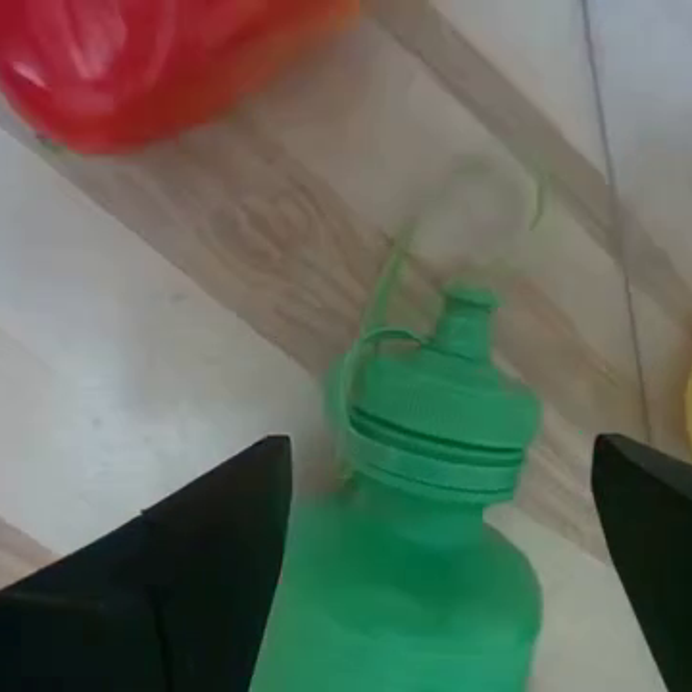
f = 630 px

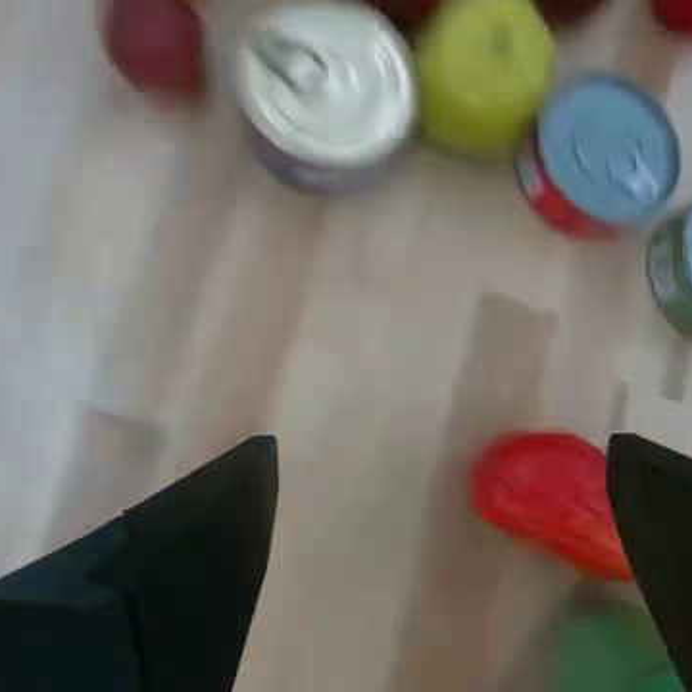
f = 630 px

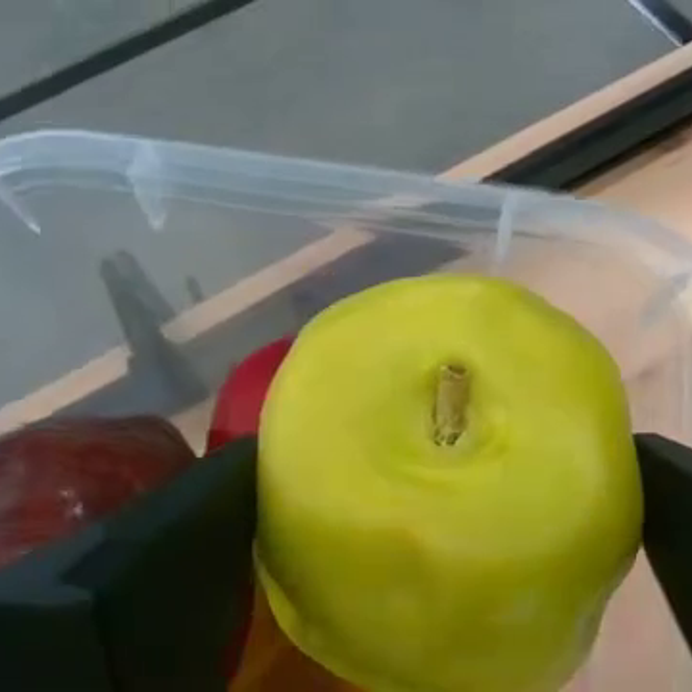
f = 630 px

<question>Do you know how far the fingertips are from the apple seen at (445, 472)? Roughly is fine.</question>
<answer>2 cm.</answer>
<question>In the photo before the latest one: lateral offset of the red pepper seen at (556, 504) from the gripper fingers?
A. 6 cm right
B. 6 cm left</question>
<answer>A.</answer>
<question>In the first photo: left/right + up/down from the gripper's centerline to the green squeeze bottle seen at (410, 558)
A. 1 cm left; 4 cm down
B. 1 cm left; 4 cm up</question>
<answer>A.</answer>
